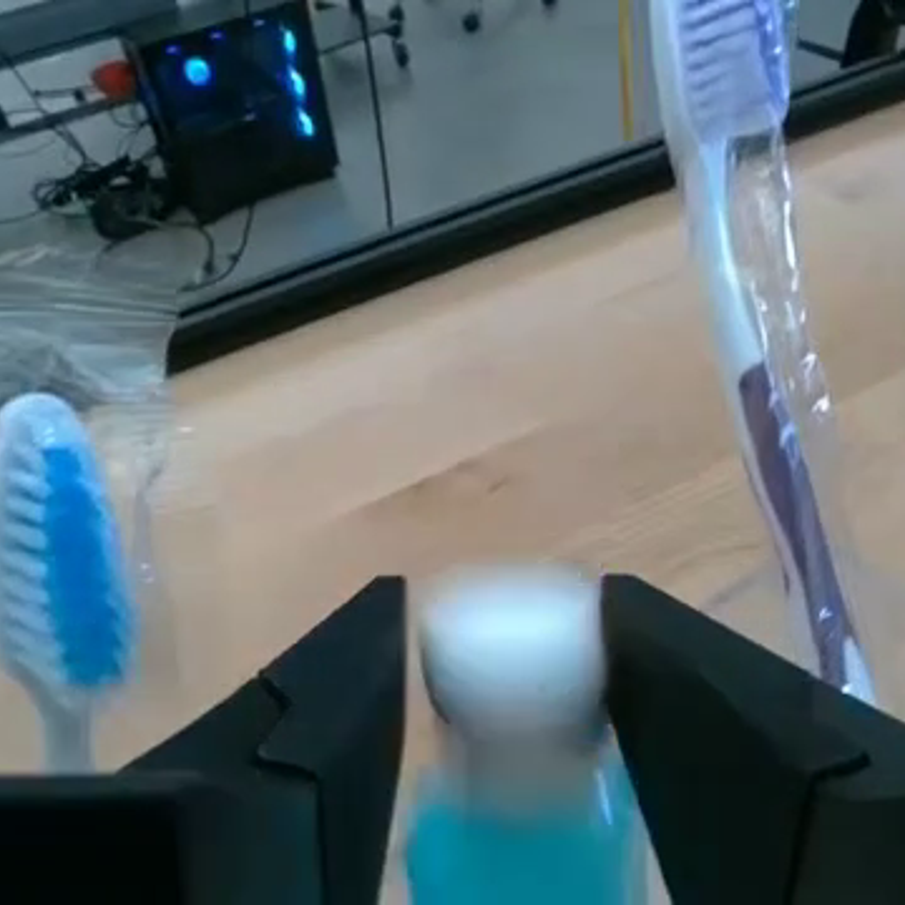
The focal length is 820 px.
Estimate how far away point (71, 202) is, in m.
2.493
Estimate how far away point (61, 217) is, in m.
2.451
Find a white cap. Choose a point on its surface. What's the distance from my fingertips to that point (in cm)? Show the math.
Where the fingertips would meet: at (499, 603), depth ≈ 11.0 cm
White cap: at (509, 639), depth ≈ 9.2 cm
Ahead = object depth - fingertip depth = 9.2 - 11.0 = -1.8 cm
Right of the fingertips ≈ 0.0 cm
Down from the fingertips ≈ 0.1 cm
Straight-line distance = √(ahead² + right² + down²) = √((-1.8)² + 0.0² + 0.1²) = 1.8 cm
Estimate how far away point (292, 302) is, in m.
0.347
